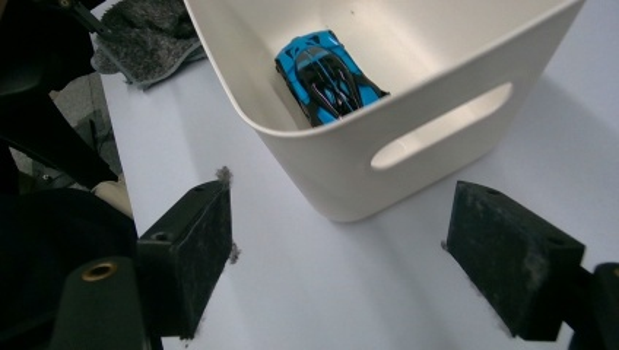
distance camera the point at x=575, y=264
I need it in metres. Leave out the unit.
0.065
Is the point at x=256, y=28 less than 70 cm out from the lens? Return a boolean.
True
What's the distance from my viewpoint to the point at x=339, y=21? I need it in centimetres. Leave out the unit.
36.5
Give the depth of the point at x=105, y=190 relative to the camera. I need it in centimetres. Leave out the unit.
45.5
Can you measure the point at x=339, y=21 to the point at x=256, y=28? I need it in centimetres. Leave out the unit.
9.6
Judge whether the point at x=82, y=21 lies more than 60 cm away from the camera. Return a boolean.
False
